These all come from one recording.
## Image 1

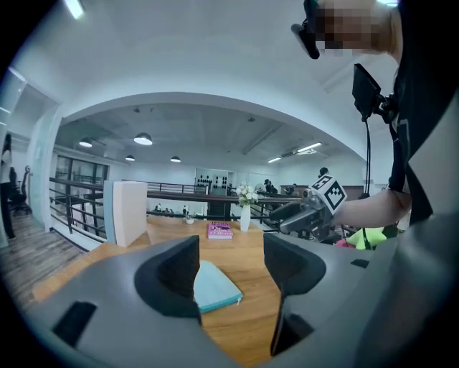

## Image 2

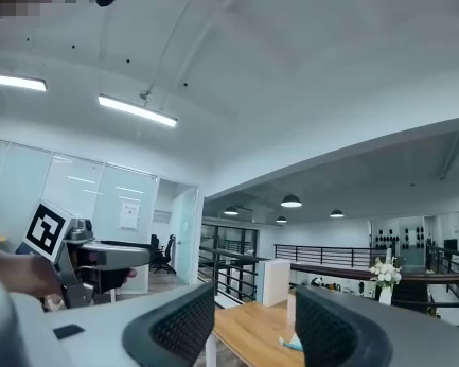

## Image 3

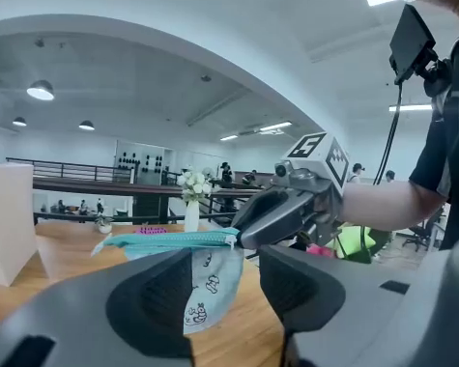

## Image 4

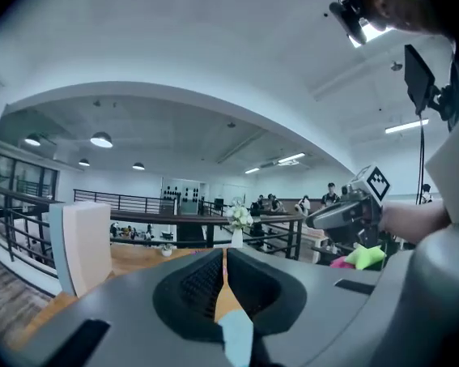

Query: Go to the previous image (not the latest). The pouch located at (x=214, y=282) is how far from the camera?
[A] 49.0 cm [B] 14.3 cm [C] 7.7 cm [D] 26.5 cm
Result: [B]
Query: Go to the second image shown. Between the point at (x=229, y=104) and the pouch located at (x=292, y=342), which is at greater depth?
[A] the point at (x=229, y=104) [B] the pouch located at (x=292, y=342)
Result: [A]
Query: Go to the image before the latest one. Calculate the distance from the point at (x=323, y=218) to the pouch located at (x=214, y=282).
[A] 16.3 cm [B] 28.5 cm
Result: [A]
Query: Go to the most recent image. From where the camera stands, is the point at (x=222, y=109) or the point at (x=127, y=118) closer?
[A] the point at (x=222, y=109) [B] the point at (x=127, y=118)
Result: [A]
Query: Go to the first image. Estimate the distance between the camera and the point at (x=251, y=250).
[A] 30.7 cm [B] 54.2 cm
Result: [B]
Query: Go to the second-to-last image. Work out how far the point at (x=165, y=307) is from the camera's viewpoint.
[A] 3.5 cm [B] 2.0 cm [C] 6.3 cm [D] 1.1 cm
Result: [C]
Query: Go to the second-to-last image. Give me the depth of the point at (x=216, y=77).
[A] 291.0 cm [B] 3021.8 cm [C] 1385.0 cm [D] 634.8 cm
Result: [A]
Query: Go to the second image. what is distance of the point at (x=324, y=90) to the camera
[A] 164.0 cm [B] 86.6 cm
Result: [A]
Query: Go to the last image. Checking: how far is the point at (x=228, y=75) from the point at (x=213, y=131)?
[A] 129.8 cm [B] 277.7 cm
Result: [B]
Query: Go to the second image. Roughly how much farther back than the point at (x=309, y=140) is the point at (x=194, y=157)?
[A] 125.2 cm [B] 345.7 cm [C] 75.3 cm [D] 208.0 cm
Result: [D]
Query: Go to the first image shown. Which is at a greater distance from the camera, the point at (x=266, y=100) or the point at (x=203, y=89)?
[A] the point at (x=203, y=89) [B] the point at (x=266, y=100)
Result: [B]
